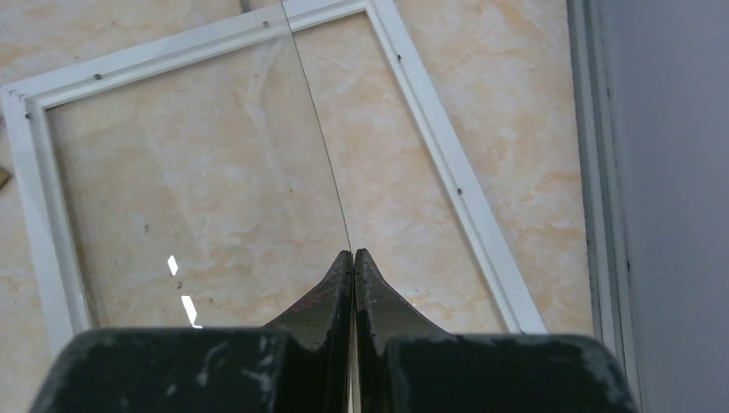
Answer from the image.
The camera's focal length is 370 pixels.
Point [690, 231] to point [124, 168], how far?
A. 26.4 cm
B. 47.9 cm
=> B
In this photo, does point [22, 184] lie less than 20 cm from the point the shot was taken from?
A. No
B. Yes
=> A
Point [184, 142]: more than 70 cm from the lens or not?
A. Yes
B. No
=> B
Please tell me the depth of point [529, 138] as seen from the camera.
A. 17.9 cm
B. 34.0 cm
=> B
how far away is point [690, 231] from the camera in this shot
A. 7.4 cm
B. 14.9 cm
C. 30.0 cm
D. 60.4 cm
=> C
